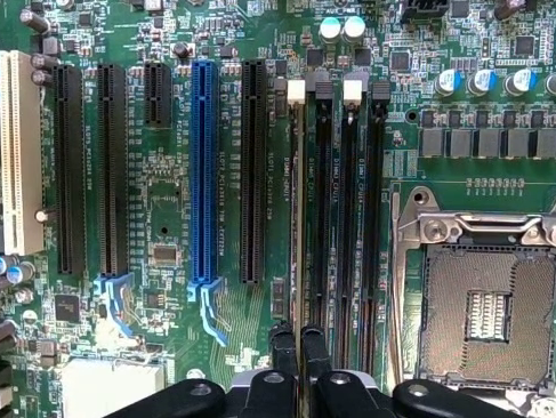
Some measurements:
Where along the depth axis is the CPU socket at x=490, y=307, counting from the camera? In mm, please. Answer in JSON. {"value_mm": 183}
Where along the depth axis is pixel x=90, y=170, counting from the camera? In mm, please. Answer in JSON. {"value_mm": 197}
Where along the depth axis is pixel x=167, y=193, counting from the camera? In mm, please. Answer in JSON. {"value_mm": 194}
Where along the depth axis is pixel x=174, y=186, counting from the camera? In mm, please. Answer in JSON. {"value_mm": 194}
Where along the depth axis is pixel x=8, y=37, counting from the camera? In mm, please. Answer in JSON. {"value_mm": 196}
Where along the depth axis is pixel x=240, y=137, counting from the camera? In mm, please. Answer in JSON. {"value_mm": 190}
